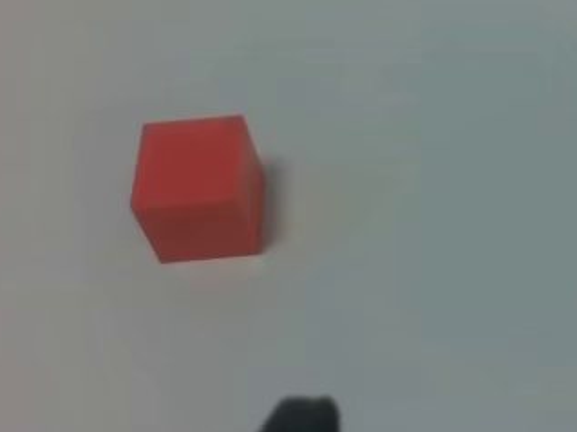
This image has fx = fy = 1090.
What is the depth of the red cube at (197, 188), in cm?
40.0
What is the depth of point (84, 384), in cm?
37.9
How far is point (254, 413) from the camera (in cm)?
36.5
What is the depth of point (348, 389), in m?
0.368
